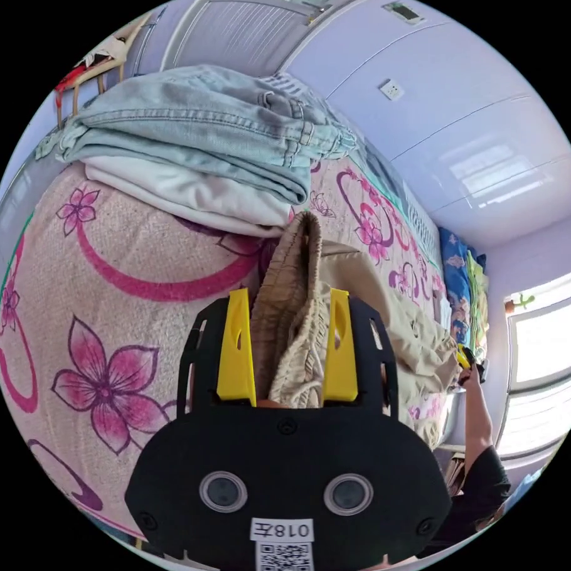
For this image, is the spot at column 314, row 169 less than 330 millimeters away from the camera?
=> No
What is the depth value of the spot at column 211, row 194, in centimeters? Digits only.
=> 23.7
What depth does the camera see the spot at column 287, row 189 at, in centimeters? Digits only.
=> 27.4
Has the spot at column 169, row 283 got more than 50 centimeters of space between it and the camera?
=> No
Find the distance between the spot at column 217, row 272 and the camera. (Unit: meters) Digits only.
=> 0.264
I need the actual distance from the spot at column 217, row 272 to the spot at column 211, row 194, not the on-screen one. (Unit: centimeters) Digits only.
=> 12.2
